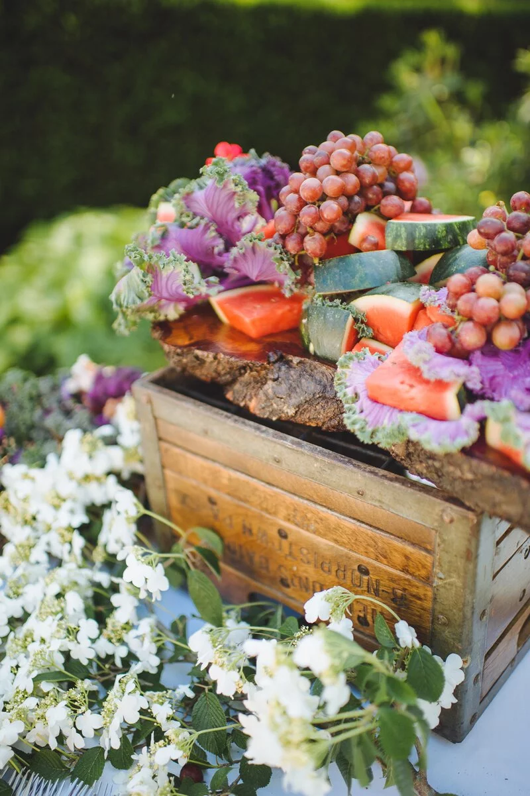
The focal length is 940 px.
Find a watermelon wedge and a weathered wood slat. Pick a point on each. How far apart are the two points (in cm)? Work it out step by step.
Watermelon wedge: at (361, 271), depth ≈ 91.1 cm
Weathered wood slat: at (300, 485), depth ≈ 93.6 cm
Gap across the image ≈ 21.8 cm
Depth gap = 93.6 - 91.1 = 2.5 cm
Straight-line distance = √(gap across the image² + depth gap²) = √(21.8² + 2.5²) = 21.9 cm
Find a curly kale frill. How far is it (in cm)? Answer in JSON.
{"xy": [392, 418], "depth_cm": 81.6}
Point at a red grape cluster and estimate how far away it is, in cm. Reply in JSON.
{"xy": [343, 190], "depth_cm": 91.5}
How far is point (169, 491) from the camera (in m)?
1.117
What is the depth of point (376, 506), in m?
0.878
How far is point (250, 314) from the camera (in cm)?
99.7
